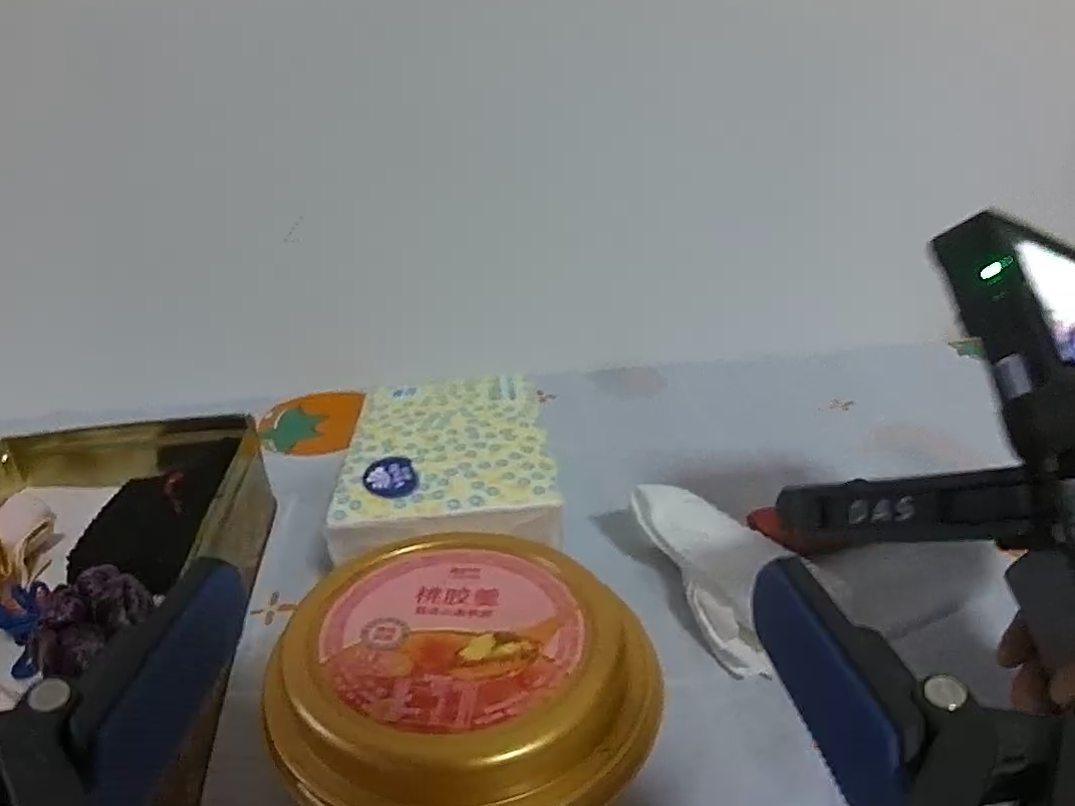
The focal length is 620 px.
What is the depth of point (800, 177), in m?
0.416
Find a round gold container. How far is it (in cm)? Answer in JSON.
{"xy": [466, 695], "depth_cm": 13.9}
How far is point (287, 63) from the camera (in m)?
0.362
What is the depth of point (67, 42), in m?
0.330
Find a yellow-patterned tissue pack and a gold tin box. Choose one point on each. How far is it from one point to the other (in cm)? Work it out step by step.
Yellow-patterned tissue pack: pixel (450, 464), depth ≈ 24.5 cm
Gold tin box: pixel (235, 494), depth ≈ 25.0 cm
Offset across the image ≈ 9.7 cm
Depth offset = 25.0 - 24.5 = 0.5 cm
Distance = √(offset across the image² + depth offset²) = √(9.7² + 0.5²) = 9.7 cm
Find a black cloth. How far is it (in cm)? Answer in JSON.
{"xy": [145, 524], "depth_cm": 25.1}
